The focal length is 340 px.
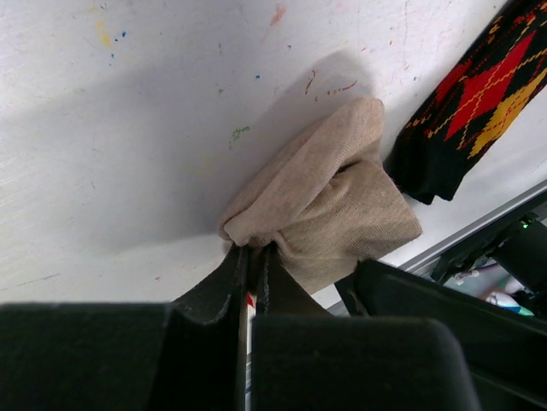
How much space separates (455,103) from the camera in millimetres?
155

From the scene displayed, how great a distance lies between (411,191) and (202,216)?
0.109 meters

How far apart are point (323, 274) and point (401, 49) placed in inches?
3.86

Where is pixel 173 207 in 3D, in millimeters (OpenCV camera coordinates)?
(-38, 0, 128)

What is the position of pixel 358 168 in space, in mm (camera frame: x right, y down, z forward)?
(34, -16, 132)

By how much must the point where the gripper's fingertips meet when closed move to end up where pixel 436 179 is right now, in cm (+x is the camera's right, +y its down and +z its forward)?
(9.8, -3.4, 3.9)

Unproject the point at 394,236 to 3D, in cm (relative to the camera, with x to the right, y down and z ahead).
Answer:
(5.0, 1.2, 13.8)

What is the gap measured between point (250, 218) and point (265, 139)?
0.102ft

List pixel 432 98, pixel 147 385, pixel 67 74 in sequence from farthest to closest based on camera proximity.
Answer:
1. pixel 432 98
2. pixel 67 74
3. pixel 147 385

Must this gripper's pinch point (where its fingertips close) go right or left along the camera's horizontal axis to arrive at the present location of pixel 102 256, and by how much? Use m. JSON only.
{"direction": "left", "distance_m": 0.060}

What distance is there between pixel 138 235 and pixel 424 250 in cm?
27.2

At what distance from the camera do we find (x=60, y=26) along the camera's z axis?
7.5 centimetres

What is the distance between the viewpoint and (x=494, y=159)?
9.71 inches

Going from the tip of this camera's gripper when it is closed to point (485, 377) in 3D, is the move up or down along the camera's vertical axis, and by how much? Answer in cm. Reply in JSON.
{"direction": "down", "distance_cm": 4.0}

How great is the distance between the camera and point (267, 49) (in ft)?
0.335

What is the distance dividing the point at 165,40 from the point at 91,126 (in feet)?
0.103

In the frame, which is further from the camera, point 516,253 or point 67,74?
point 516,253

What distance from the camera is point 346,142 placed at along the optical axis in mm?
117

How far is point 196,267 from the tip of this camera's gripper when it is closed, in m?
0.035

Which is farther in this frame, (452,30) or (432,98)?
(432,98)

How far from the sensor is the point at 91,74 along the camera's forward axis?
8.4 centimetres

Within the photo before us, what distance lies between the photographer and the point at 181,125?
106 millimetres

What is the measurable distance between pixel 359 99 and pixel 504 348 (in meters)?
0.101

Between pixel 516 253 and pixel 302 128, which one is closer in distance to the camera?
pixel 302 128

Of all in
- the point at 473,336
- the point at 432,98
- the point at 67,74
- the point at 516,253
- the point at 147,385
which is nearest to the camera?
the point at 147,385

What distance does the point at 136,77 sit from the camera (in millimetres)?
90

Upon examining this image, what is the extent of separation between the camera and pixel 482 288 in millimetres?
655
